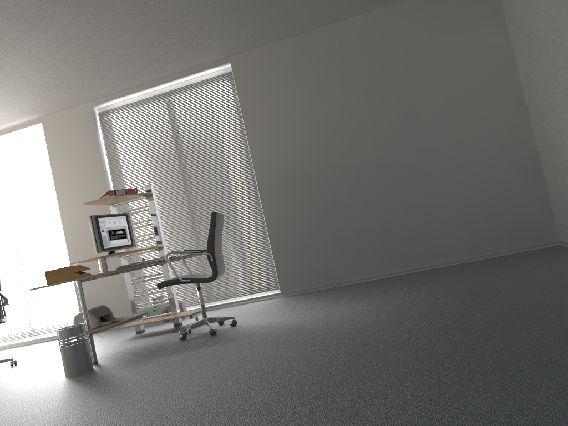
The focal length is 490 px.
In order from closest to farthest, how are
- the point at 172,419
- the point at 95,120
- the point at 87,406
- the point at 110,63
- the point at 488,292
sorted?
the point at 172,419 < the point at 87,406 < the point at 488,292 < the point at 110,63 < the point at 95,120

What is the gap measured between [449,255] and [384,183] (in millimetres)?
1068

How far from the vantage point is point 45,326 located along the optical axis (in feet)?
22.8

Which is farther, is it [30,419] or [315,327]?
[315,327]

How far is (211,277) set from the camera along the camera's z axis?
14.1 ft

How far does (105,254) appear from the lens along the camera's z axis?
21.3 ft

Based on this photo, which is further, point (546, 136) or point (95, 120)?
point (95, 120)

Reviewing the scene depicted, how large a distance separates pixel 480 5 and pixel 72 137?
17.3ft

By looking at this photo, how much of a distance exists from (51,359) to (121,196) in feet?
5.82

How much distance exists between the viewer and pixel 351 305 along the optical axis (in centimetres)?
420

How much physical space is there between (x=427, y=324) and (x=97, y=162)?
16.5ft

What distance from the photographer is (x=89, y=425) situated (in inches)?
95.5

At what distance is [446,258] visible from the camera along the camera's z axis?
543 centimetres

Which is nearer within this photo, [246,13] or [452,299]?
[452,299]

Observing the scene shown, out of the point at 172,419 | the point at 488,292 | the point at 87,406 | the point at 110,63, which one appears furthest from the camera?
the point at 110,63

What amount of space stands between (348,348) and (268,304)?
277 cm

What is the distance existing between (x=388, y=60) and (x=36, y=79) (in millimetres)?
3928

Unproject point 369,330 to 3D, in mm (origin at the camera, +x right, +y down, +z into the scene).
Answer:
(545, 751, 3147)

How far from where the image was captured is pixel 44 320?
22.8 ft

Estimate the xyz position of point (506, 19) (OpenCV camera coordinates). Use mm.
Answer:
(2370, -2063, 5248)

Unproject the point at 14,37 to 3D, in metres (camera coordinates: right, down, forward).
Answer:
(-2.45, -1.59, 4.46)

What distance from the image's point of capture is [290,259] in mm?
5868

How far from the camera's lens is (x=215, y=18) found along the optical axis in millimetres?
4950
